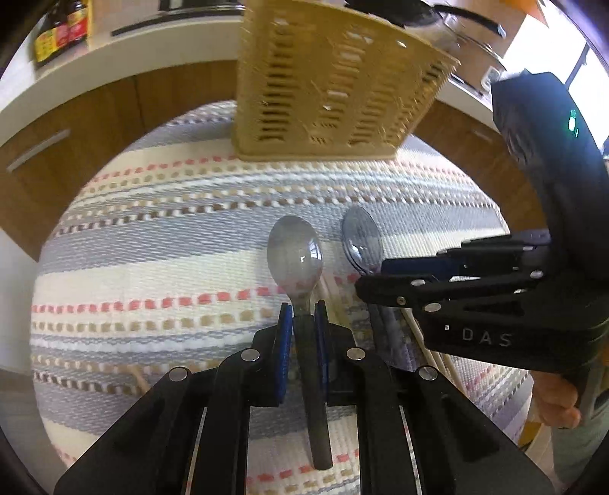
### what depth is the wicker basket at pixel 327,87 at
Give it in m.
It's 0.126 m away.

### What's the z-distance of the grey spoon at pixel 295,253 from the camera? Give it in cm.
Roughly 13.8 cm from the viewpoint.

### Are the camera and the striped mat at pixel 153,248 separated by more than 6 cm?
Yes.

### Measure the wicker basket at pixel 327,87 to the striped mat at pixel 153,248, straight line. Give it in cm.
Estimated: 15.7 cm.

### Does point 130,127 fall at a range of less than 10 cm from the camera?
No.

